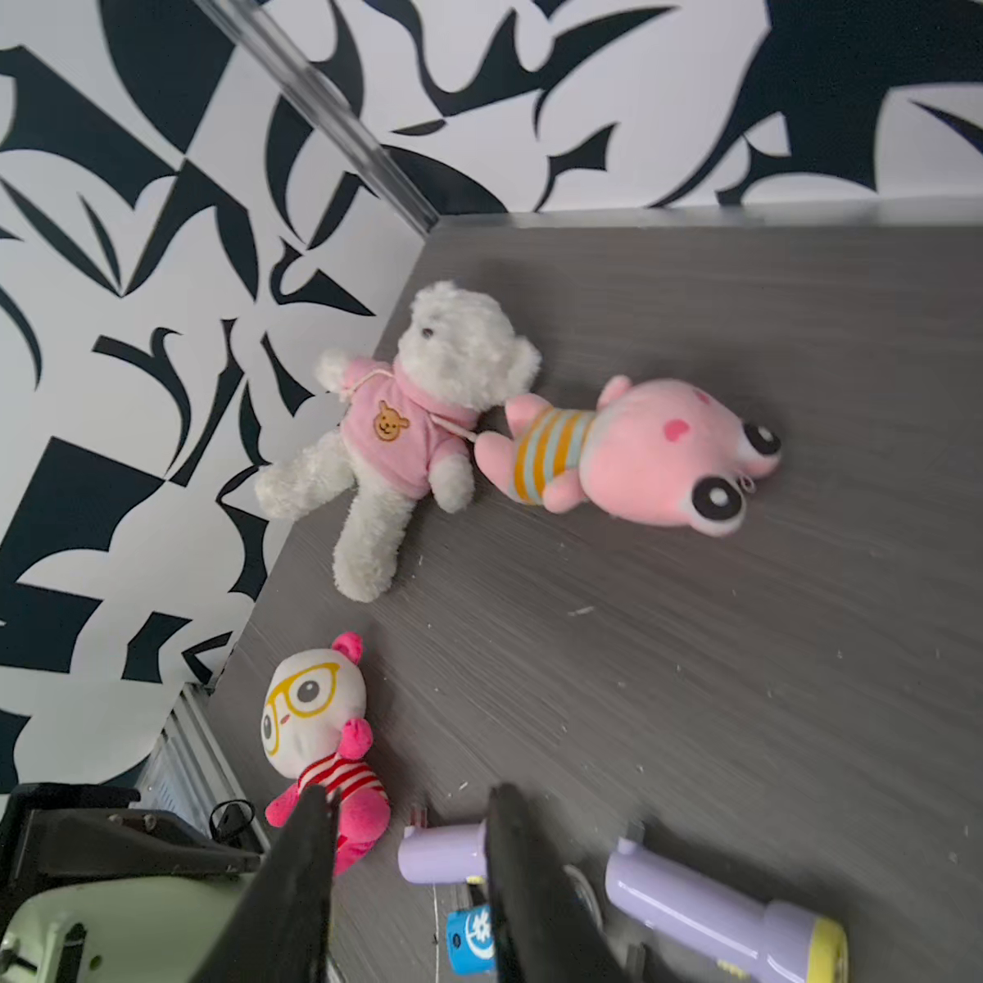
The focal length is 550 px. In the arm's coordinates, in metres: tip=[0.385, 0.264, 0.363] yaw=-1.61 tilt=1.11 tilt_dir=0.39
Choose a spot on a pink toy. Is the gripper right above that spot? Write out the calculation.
Pink toy: pixel (665, 459)
Where the gripper would land: (792, 816)
Gap right in the image: about -0.004 m
Gap up in the image: about 0.190 m
Image right, in the arm's axes = (cos(yaw), sin(yaw)) = (cos(-1.61), sin(-1.61)) = (-0.039, -0.999)
Image up, in the arm's axes = (-sin(yaw), cos(yaw)) = (0.999, -0.039)
Move = gap right * image right + gap up * image up = -0.004 * (-0.039, -0.999) + 0.190 * (0.999, -0.039) = (0.190, -0.003) m
Goal = tip + move = (0.385, 0.264) + (0.190, -0.003) = (0.575, 0.261) m
Distance to move = sqrt(0.190^2 + (-0.003)^2) = 0.190 m
Lined up (within 0.02 m)? 0.190 >= 0.02, so no
